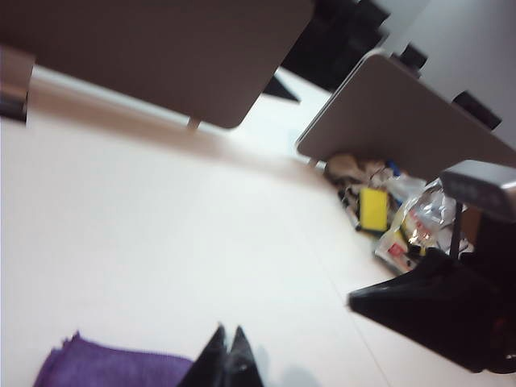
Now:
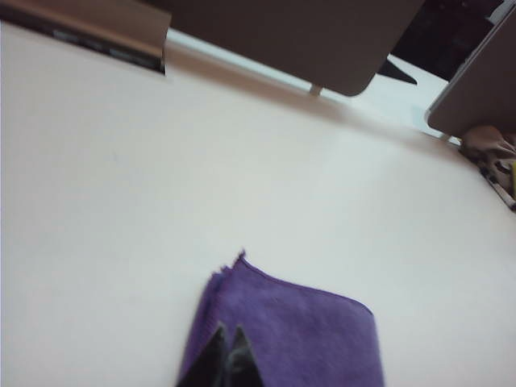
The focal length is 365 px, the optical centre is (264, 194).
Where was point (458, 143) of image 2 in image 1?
[323, 168]
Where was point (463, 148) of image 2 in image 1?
[327, 173]
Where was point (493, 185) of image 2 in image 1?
[346, 208]
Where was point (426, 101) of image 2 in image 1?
[305, 121]
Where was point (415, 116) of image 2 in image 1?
[291, 140]
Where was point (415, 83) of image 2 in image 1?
[299, 102]
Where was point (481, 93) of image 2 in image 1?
[339, 129]
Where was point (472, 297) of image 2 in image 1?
[298, 324]
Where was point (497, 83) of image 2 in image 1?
[352, 122]
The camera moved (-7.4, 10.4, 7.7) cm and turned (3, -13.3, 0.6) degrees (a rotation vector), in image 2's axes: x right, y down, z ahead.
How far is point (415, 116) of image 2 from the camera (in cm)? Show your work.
Match in image 1: (291, 140)
Lens distortion: small
Without the rotation = (291, 140) rotated by (-3, 13.3, -0.6) degrees = (378, 157)
Shift in y = 157 - 116 = 41 px
Pixels from centre = 157 - 194 = -37 px
Depth = (focal length * move down - pixels from centre * move ahead) / shift = (365 * 10.4 - (-37) * 7.7) / 41 = (3796 - (-284.9)) / 41 = 4080.9 / 41 = 99.5 cm
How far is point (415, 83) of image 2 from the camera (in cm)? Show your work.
Match in image 1: (299, 102)
Lens distortion: small
Without the rotation = (299, 102) rotated by (-3, 13.3, -0.6) degrees = (386, 117)
Shift in y = 117 - 83 = 34 px
Pixels from centre = 117 - 194 = -77 px
Depth = (focal length * move down - pixels from centre * move ahead) / shift = (365 * 10.4 - (-77) * 7.7) / 34 = (3796 - (-592.9)) / 34 = 4388.9 / 34 = 129.1 cm
